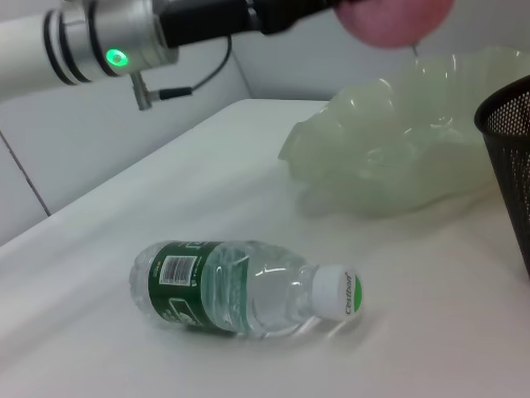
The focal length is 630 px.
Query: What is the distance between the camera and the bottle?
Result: 0.40 m
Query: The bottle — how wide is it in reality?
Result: 0.06 m
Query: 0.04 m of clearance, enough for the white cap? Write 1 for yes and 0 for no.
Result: 1
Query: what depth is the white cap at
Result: 0.37 m
